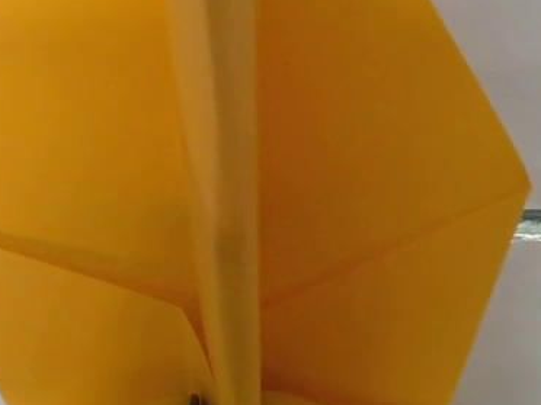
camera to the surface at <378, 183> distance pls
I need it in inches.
Roughly 3.8in from the viewpoint.
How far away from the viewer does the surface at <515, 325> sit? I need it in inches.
3.9in, roughly.
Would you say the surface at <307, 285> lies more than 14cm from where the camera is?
No.
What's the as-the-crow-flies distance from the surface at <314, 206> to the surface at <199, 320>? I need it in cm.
About 2.7cm apart.
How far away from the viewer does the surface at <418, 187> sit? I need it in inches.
Roughly 3.8in from the viewpoint.
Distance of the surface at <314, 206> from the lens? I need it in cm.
Around 9.6cm.
